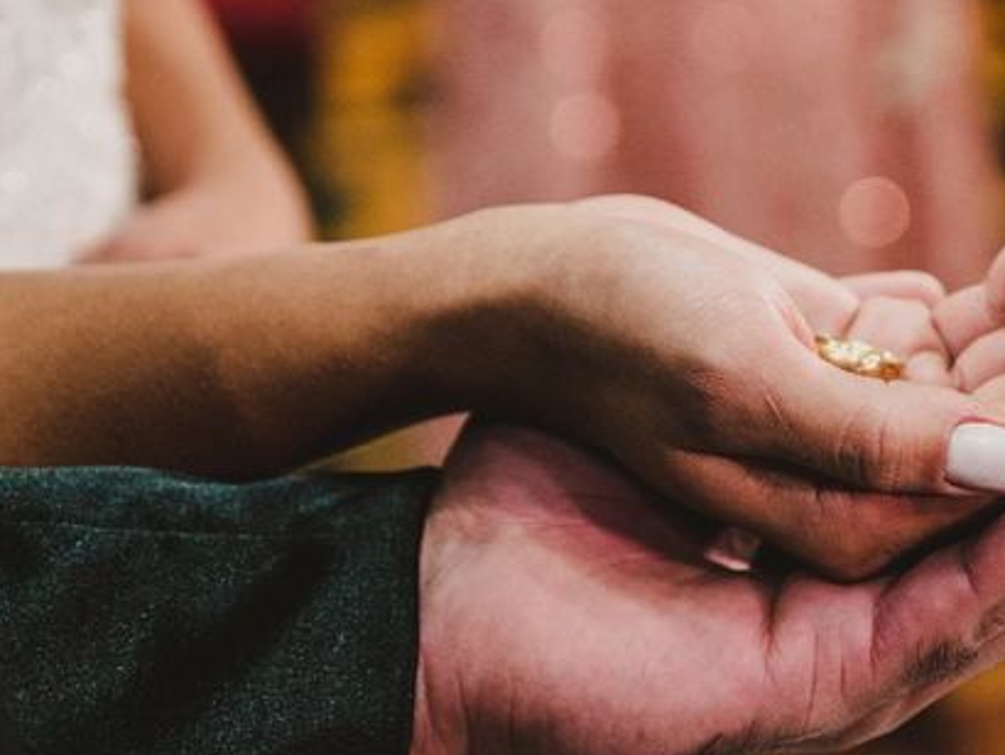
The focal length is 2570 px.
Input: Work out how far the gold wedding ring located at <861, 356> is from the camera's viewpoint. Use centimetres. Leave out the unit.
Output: 57.0
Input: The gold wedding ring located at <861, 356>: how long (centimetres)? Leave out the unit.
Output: 2.1
